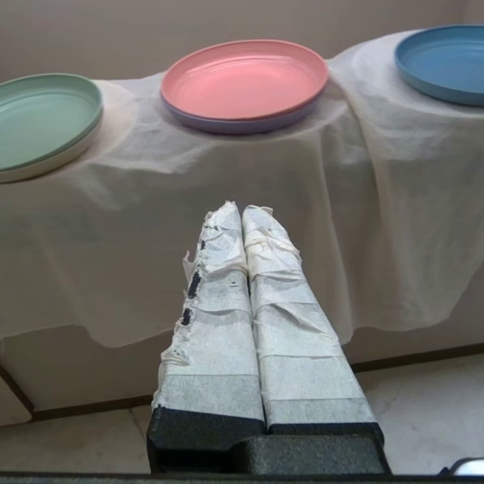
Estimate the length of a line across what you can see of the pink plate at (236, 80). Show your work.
True size ≈ 20.2 cm
Opposite edges: (161, 86), (327, 74)
Size in the image = √((327 - 161)² + (86 - 74)²) = 166 px
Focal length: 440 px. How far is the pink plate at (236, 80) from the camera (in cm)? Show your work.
Depth = focal length × true size / size in the image = 440 × 20.2 / 166 = 53.5 cm
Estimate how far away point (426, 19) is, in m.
0.718
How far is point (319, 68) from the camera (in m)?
0.528
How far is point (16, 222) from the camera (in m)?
0.457
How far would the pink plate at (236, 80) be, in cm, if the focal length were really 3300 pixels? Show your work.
Depth = focal length × true size / size in the image = 3300 × 20.2 / 166 = 401.6 cm
